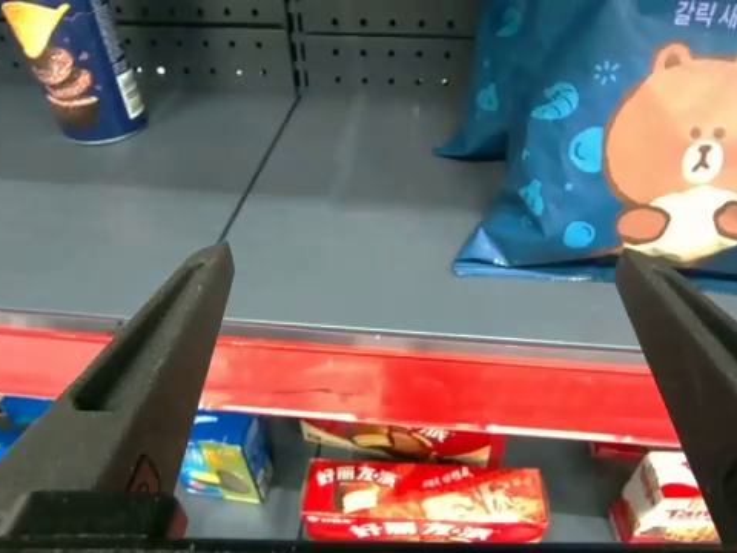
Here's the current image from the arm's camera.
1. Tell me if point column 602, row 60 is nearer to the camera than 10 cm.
No.
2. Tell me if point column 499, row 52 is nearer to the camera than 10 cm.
No.
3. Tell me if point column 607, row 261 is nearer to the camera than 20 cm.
No.
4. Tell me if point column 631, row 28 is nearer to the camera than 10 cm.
No.
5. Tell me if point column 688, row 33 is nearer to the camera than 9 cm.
No.
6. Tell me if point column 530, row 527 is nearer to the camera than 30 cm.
No.
